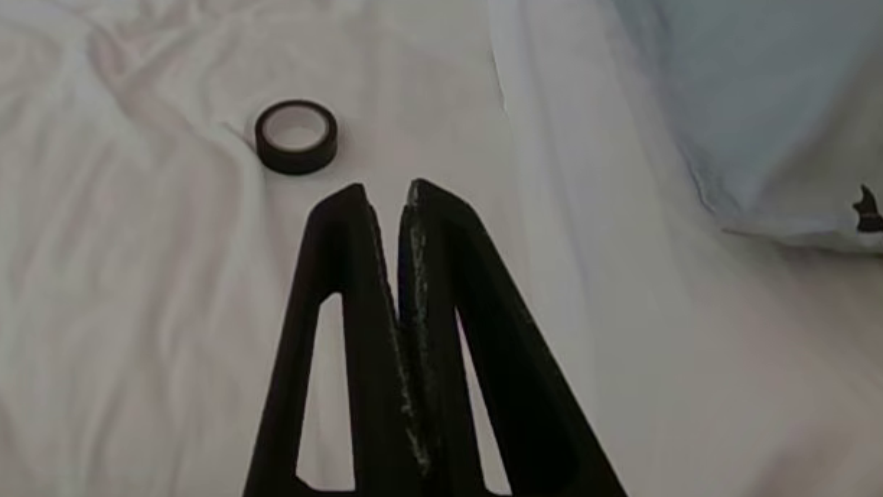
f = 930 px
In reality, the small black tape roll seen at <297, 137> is 5.5 cm wide.
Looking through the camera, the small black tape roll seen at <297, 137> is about 62.3 cm away.
